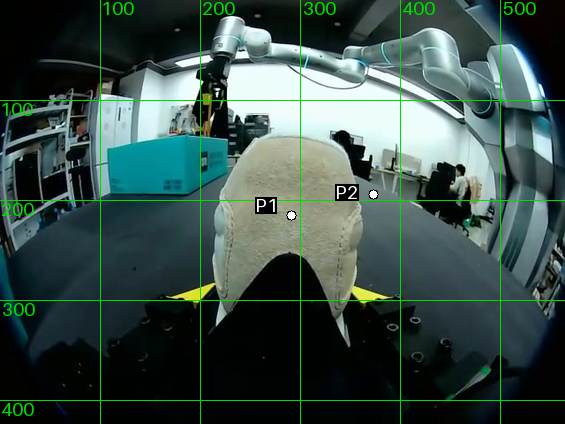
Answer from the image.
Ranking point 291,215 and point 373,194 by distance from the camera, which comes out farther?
point 373,194
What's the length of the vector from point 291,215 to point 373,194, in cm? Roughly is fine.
58 centimeters
